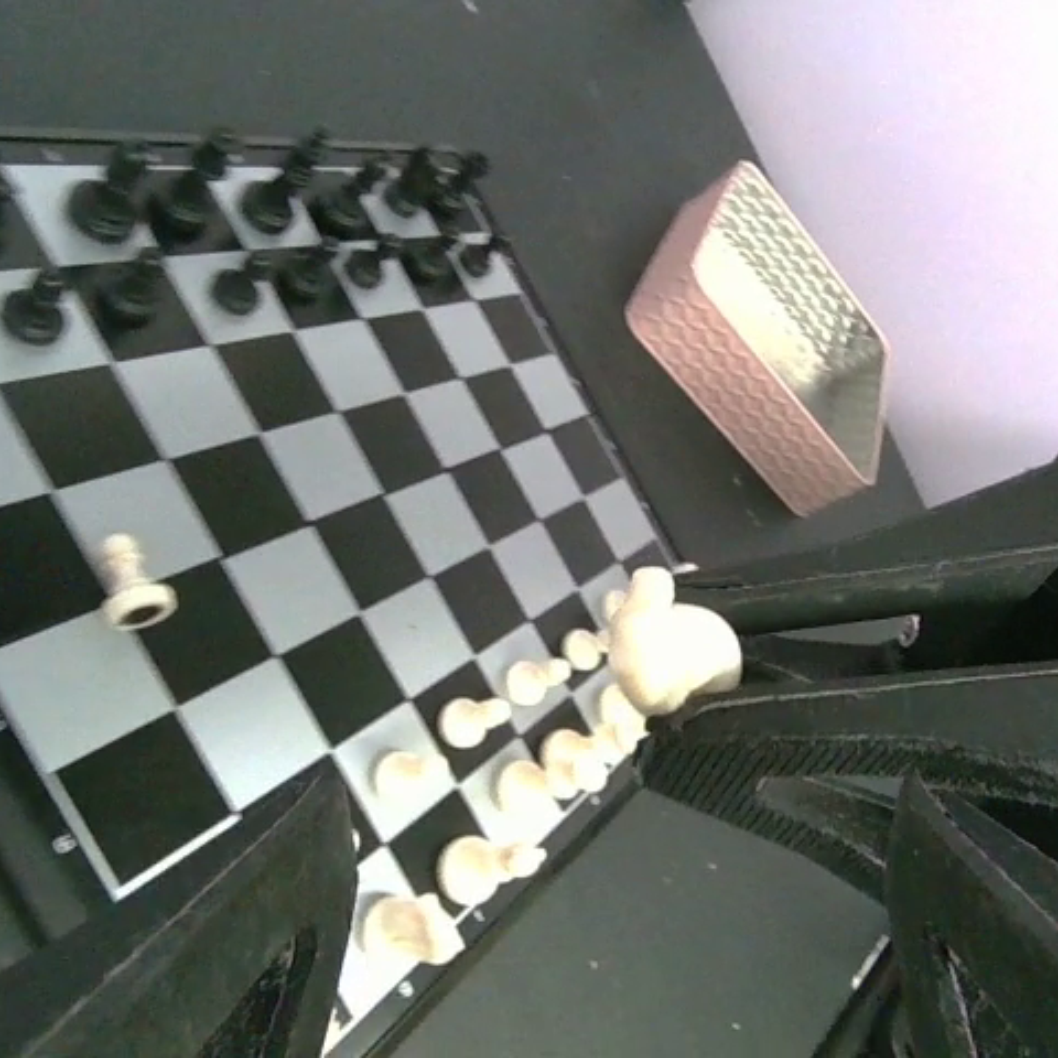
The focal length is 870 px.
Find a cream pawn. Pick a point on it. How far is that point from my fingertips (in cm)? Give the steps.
Where the fingertips would meet: at (624, 832), depth: about 9.6 cm
Cream pawn: at (131, 585), depth: about 21.8 cm
Ahead = object depth - fingertip depth = 21.8 - 9.6 = 12.2 cm
Right of the fingertips: about -12.5 cm
Down from the fingertips: about -2.0 cm
Straight-line distance = sqrt(ahead^2 + right^2 + down^2) = sqrt(12.2^2 + (-12.5)^2 + (-2.0)^2) = 17.6 cm
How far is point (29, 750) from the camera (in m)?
0.198
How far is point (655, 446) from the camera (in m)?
0.453
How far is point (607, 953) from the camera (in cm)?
31.2
